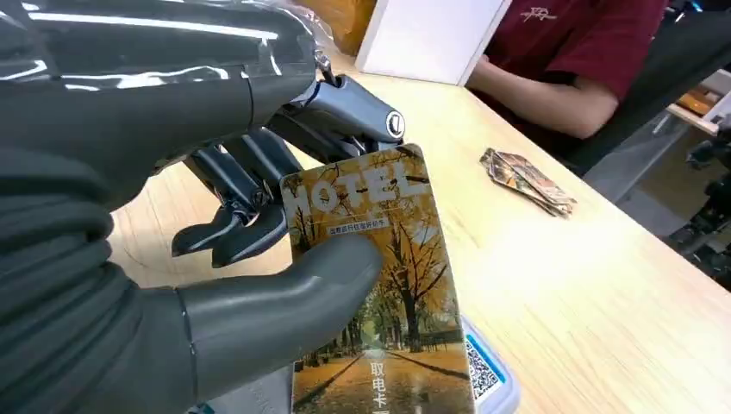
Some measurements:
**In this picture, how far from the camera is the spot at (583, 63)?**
The image puts the spot at (583, 63) at a depth of 622 mm.

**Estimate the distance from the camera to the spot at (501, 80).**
Judging by eye, the spot at (501, 80) is 669 mm from the camera.

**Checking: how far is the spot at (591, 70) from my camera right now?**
The z-distance from the camera to the spot at (591, 70) is 617 mm.

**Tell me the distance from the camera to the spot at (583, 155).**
Seen from the camera, the spot at (583, 155) lies at a depth of 735 mm.

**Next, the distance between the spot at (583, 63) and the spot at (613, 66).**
Between the spot at (583, 63) and the spot at (613, 66), the distance is 46 mm.

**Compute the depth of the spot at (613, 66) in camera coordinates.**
The estimated depth of the spot at (613, 66) from the camera is 609 mm.

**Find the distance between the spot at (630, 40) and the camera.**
The depth of the spot at (630, 40) is 596 mm.

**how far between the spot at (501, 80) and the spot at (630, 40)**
The direct distance between the spot at (501, 80) and the spot at (630, 40) works out to 201 mm.

